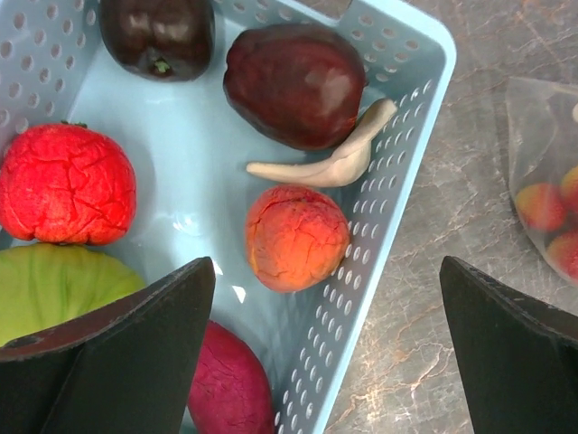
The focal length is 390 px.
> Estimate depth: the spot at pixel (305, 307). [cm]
27.6cm
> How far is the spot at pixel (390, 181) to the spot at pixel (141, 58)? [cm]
15.6cm
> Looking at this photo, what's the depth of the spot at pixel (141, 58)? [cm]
22.8cm
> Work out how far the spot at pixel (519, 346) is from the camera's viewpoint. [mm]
82mm
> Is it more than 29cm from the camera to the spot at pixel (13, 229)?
no
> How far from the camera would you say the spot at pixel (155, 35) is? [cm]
21.7cm
